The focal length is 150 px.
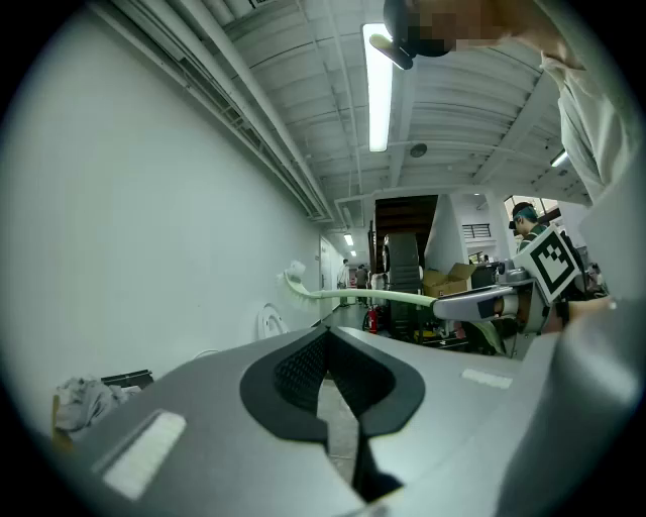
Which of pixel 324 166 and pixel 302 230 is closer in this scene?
pixel 324 166

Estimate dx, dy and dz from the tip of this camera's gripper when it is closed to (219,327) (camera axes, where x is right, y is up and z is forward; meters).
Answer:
(-0.812, -0.501, 0.855)

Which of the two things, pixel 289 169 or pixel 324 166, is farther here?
pixel 324 166

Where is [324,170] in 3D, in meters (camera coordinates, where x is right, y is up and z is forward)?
(-0.008, 1.281, 2.121)

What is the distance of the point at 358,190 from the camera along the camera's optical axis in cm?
258.7

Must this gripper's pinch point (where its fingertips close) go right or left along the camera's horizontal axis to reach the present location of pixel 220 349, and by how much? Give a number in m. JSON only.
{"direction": "left", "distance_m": 0.808}

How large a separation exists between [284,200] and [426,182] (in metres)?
2.302

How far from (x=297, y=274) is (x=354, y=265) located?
13.825 feet

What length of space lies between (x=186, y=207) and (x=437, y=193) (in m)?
3.276

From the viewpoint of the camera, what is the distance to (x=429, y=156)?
1683mm

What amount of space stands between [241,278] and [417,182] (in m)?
2.821

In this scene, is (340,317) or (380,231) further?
(340,317)

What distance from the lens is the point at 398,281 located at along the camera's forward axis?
2.229 meters

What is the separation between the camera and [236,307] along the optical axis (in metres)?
1.166

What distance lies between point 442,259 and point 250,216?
11.065 ft

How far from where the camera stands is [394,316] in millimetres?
2216

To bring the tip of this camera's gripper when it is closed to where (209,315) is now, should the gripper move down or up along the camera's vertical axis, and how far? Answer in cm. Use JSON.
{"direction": "down", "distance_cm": 38.1}

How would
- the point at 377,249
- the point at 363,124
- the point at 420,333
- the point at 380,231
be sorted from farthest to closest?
the point at 377,249, the point at 380,231, the point at 420,333, the point at 363,124

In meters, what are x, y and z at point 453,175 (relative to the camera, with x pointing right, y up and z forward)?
(2.189, 1.363, 1.960)

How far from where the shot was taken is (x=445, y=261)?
8.314ft

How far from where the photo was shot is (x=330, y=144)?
1.667 metres

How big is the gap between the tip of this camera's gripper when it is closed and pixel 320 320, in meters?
3.516

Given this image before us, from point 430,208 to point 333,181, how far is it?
1.972 meters

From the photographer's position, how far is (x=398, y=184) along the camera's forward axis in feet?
7.417

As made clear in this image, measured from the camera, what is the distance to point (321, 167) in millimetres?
2057

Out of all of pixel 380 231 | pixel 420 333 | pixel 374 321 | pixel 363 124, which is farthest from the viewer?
pixel 380 231

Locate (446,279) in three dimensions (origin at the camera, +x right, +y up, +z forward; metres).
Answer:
(2.046, -0.406, 2.157)
